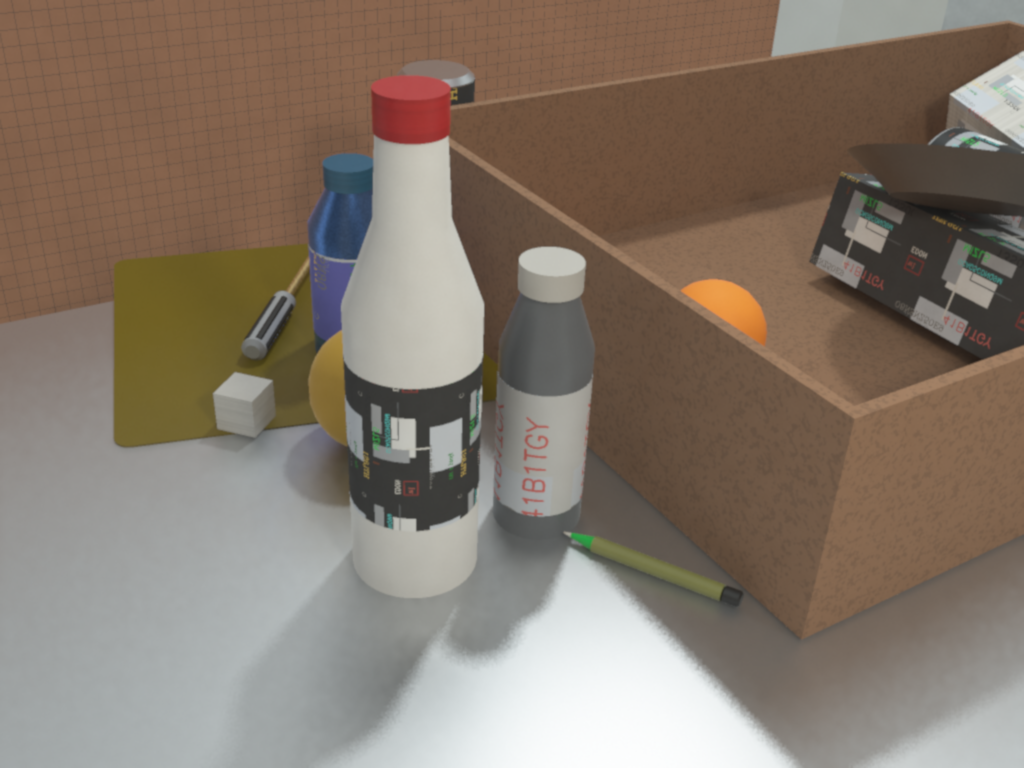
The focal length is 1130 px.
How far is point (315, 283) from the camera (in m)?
0.67
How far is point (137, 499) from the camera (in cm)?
57.8
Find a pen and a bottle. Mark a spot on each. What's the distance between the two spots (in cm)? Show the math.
Pen: pixel (661, 569), depth ≈ 53.7 cm
Bottle: pixel (543, 398), depth ≈ 51.8 cm
Difference across the image ≈ 9.9 cm
Depth difference = 53.7 − 51.8 = 1.9 cm
Total distance = √(difference across the image² + depth difference²) = √(9.9² + 1.9²) = 10.1 cm
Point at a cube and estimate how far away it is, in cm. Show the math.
Pixel: (244, 404)
Edges: (214, 398), (274, 411)
Apparent size = √((274 − 214)² + (411 − 398)²) = 61 px
Real size ≈ 3.4 cm
Distance from the camera = focal length × real size ÷ apparent size = 1130 × 3.4 ÷ 61 = 63.0 cm
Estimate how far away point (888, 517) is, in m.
0.50
